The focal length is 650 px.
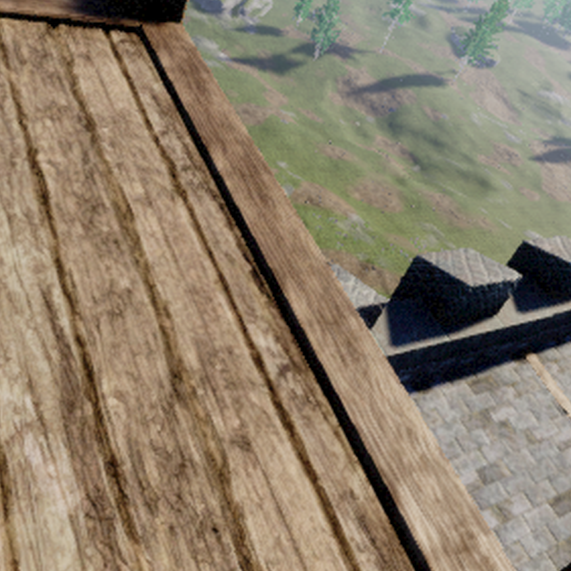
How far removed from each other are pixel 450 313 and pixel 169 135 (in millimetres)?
8546

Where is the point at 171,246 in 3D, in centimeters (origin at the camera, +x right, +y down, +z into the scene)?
(-39, -16, 239)

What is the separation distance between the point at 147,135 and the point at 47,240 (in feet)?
2.49

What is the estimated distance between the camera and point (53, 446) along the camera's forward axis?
180 cm

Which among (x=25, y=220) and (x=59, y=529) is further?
(x=25, y=220)

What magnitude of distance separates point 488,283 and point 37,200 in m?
9.10

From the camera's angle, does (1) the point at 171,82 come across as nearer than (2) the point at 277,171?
Yes

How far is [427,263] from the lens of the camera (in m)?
11.0

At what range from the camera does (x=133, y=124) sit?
2.81 metres

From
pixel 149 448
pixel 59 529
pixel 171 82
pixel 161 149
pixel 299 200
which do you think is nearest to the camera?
pixel 59 529

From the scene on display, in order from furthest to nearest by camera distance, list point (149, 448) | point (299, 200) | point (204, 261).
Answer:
point (299, 200), point (204, 261), point (149, 448)

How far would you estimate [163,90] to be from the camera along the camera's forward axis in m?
3.06

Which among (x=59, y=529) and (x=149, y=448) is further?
(x=149, y=448)

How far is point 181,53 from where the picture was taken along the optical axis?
325 centimetres

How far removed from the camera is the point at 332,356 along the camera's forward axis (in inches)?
86.7

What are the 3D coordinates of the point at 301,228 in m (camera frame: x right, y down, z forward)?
(0.07, -0.24, 2.60)

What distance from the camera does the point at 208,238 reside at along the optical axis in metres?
2.48

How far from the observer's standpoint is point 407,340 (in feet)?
34.1

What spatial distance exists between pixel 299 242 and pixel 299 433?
2.55 feet

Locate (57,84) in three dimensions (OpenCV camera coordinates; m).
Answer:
(-0.97, -0.89, 2.84)

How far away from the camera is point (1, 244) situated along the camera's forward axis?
2.17 meters

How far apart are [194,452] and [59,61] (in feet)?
6.43

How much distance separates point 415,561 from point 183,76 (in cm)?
231
